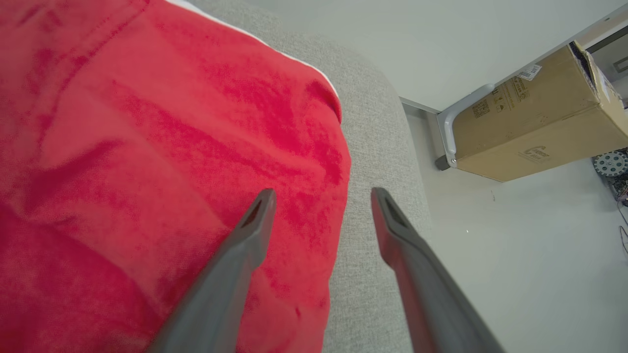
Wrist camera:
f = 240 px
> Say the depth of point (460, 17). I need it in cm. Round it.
49 centimeters.
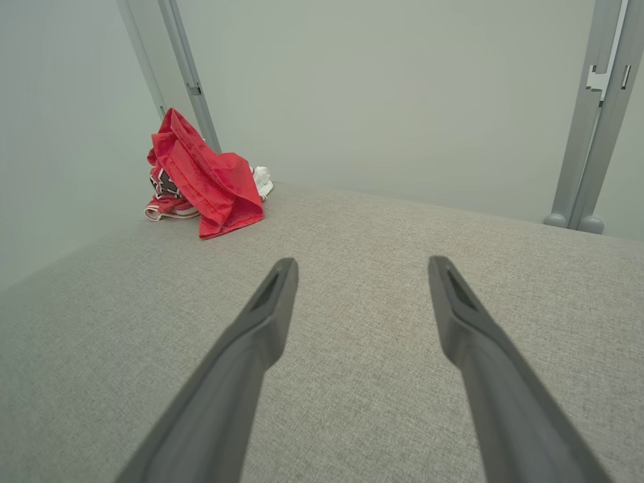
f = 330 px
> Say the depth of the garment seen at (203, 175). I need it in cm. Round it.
41 centimeters.
